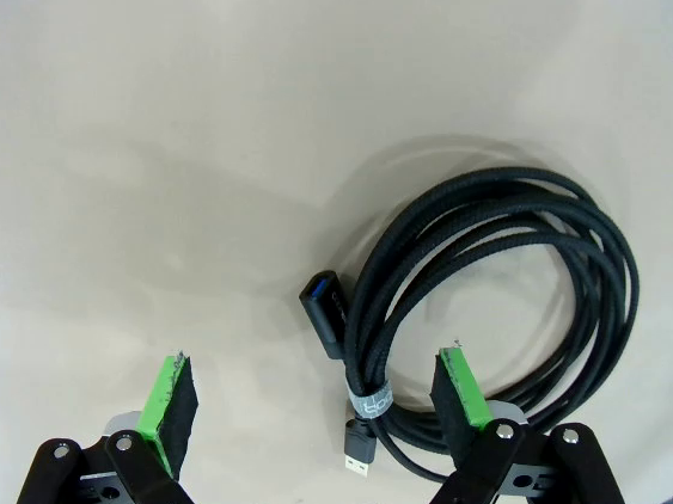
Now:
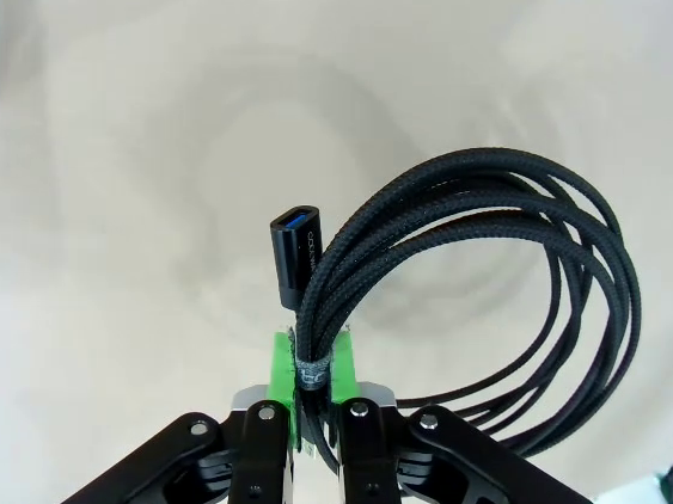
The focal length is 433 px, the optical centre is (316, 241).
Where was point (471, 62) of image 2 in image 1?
[490, 43]
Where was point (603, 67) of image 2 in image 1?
[647, 68]
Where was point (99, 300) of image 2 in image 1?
[1, 330]
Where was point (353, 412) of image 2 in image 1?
on the gripper
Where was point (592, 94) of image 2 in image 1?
[633, 101]
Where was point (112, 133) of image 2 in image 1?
[6, 121]
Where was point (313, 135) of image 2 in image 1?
[265, 130]
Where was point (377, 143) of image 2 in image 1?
[354, 146]
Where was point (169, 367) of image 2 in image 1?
[85, 413]
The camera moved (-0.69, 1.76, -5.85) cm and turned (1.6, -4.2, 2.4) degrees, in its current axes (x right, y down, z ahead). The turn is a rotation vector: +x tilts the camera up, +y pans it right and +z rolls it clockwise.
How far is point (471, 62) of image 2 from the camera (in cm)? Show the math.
In image 1: (490, 43)
Lens distortion: too large to triangulate
Estimated depth ≈ 18.9 cm
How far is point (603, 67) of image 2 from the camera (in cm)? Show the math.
In image 1: (647, 68)
Lens distortion: too large to triangulate
Estimated depth ≈ 18.7 cm
